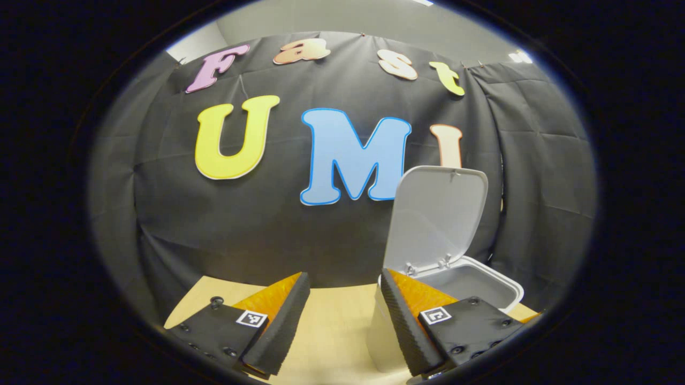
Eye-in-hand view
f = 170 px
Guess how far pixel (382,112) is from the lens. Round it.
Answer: 48 cm.
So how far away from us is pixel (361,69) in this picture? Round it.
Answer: 47 cm.
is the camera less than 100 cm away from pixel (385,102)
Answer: Yep.
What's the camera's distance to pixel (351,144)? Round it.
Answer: 47 cm.
